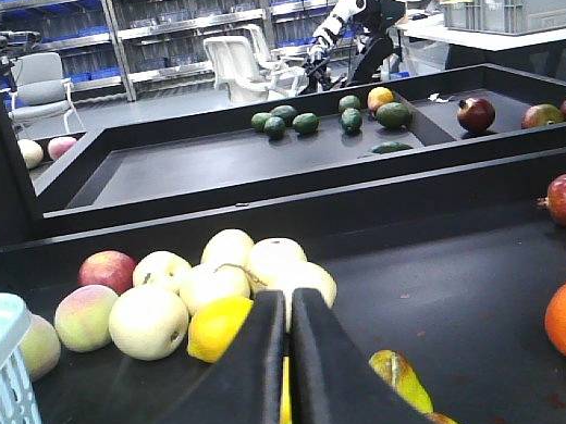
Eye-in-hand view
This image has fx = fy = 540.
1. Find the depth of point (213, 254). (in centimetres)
71.3 centimetres
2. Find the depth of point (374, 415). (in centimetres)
7.2 centimetres
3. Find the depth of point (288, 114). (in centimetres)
153.6 centimetres
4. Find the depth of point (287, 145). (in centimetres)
138.7 centimetres
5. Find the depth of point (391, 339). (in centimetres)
59.2 centimetres
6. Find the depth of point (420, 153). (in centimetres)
94.2 centimetres
